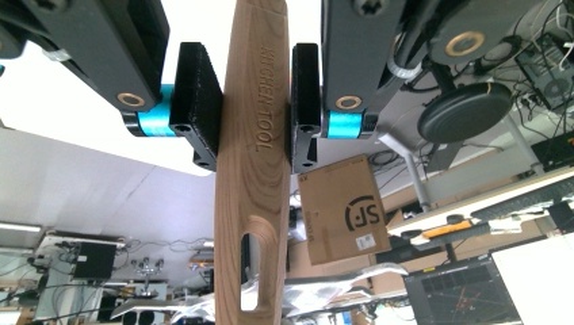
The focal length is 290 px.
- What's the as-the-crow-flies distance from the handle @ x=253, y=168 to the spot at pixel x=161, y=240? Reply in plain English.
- About 3.41 m, straight-line.
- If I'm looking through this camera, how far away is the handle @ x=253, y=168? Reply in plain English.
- 0.09 m.
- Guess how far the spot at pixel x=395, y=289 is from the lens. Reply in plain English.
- 2.40 m.
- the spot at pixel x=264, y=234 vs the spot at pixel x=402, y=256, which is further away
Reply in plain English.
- The spot at pixel x=402, y=256 is farther.
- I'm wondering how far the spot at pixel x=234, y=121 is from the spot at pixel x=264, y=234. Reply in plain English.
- Around 0.04 m.
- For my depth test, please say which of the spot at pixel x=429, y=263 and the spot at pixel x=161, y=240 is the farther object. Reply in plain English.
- The spot at pixel x=161, y=240, by depth.
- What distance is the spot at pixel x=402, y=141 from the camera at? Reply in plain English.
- Roughly 1.92 m from the viewpoint.
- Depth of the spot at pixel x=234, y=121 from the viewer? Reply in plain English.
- It's about 0.09 m away.
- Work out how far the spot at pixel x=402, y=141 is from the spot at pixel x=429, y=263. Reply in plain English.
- They're about 1.02 m apart.
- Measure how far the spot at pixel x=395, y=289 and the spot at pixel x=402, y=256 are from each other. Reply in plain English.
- Best guess: 0.27 m.
